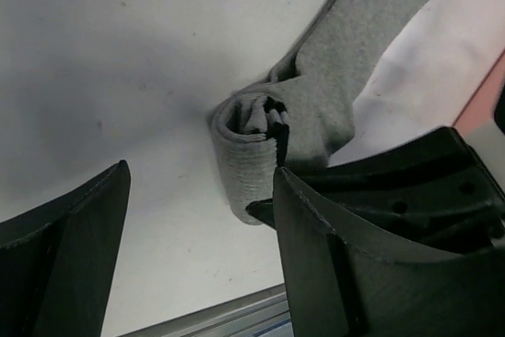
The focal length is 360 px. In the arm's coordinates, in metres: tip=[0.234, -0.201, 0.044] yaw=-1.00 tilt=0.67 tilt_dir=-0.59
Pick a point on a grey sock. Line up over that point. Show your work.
Grey sock: at (291, 118)
Spot straight below the gripper: (159, 131)
Offset right in the image ≈ 0.074 m
Offset up in the image ≈ -0.012 m (measured in the arm's xy plane; from this camera angle, the point appears above the landing spot)
Image right, in the arm's axes = (cos(yaw), sin(yaw)) = (cos(-1.00), sin(-1.00)) = (0.540, -0.841)
Image up, in the arm's axes = (-sin(yaw), cos(yaw)) = (0.841, 0.540)
Move = offset right * image right + offset up * image up = 0.074 * (0.540, -0.841) + (-0.012) * (0.841, 0.540) = (0.030, -0.069) m
Goal = tip + move = (0.234, -0.201) + (0.030, -0.069) = (0.264, -0.270) m
Length of the move = sqrt(0.030^2 + (-0.069)^2) = 0.075 m
Already lined up (within 0.02 m)? 0.075 >= 0.02, so no
